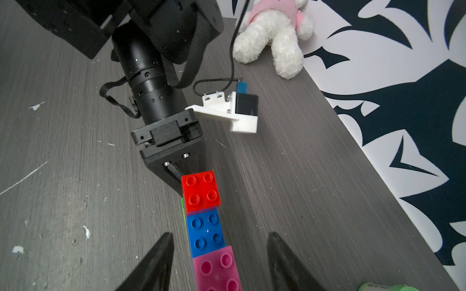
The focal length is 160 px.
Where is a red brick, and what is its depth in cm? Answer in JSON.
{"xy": [201, 190], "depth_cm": 14.8}
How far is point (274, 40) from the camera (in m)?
0.433
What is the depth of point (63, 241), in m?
0.186
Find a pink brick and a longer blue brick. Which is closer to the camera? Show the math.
Pink brick: pixel (216, 268), depth ≈ 12.6 cm
Longer blue brick: pixel (205, 233), depth ≈ 14.8 cm
Depths: 12.6 < 14.8
Answer: pink brick
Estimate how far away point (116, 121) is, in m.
0.273
